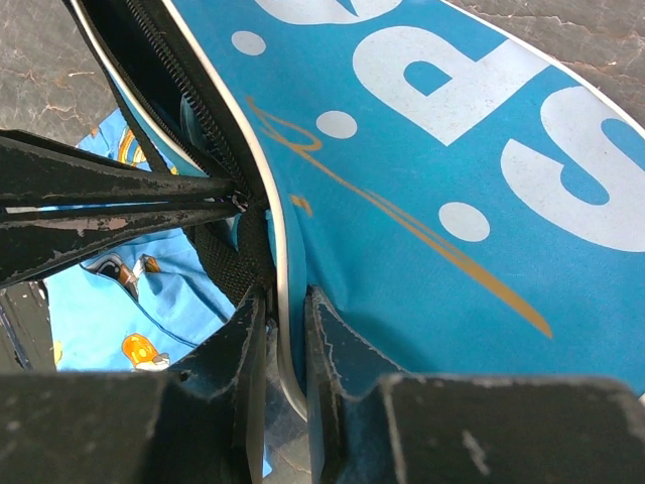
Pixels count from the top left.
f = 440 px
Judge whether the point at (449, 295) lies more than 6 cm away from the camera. Yes.
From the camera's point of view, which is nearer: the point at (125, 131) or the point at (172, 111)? point at (172, 111)
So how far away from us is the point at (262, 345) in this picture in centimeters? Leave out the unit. 10
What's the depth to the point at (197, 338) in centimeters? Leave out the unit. 31
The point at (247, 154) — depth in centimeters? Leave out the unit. 13
